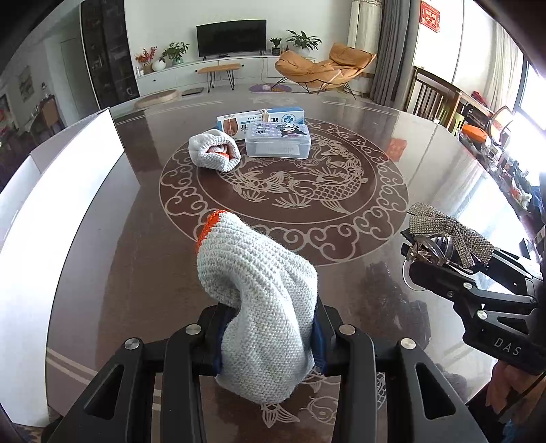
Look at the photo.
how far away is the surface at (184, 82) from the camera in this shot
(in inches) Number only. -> 80.2
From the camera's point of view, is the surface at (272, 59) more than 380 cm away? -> no
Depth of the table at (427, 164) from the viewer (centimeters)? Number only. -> 31.7
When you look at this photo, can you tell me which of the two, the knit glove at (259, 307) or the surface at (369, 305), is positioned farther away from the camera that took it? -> surface at (369, 305)
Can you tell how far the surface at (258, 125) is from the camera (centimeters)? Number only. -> 28.6
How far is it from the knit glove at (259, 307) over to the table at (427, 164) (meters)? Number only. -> 0.440
